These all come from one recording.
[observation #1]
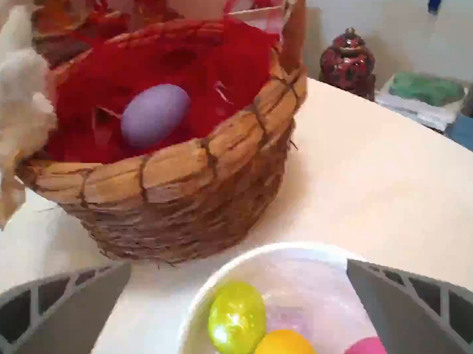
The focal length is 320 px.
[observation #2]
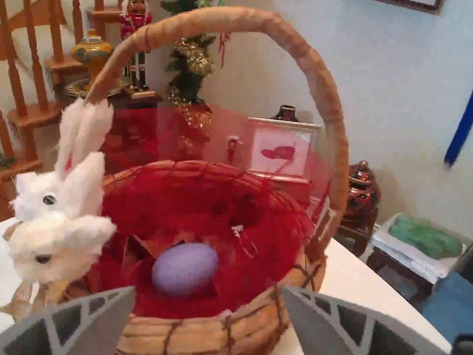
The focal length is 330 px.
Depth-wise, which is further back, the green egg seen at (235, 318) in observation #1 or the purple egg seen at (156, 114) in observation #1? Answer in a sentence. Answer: My answer is the purple egg.
